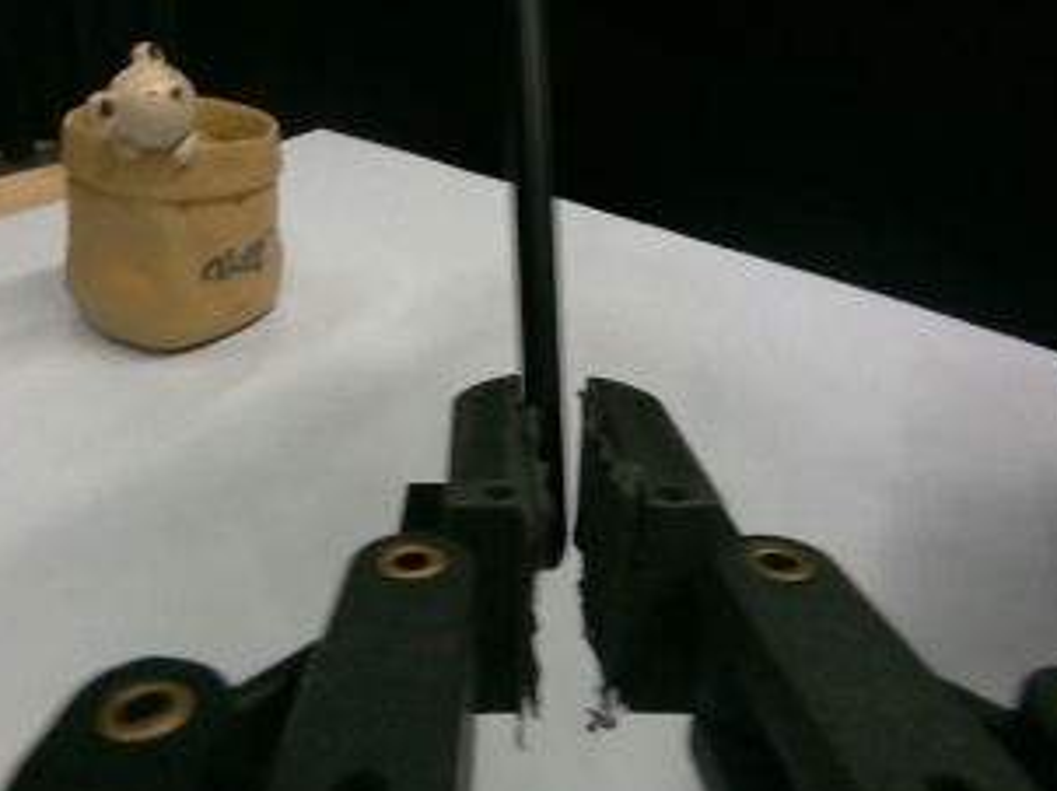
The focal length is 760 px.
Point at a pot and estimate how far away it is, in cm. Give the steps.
Position in the image: (173, 218)
Edges: (171, 68), (171, 348)
Size in the image = 348 - 68 = 280 px
Physical size ≈ 9.8 cm
Distance = focal length × physical size / size in the image = 760 × 9.8 / 280 = 26.6 cm
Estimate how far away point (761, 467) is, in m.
0.290
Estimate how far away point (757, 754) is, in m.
0.067
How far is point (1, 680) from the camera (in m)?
0.174
